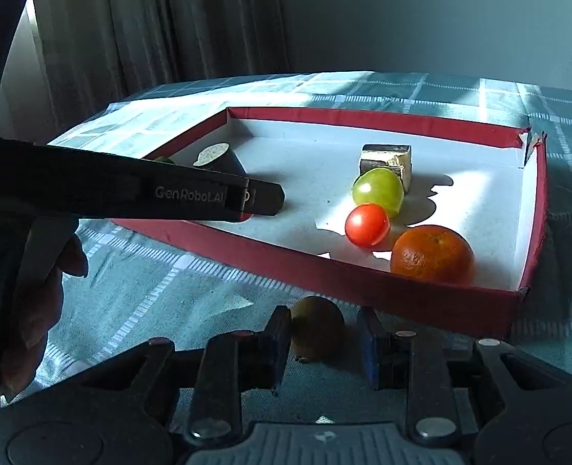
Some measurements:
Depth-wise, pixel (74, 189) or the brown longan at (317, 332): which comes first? Pixel (74, 189).
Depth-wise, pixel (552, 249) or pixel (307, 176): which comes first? Pixel (552, 249).
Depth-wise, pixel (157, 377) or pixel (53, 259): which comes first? Pixel (157, 377).
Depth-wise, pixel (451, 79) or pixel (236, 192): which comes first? Pixel (236, 192).
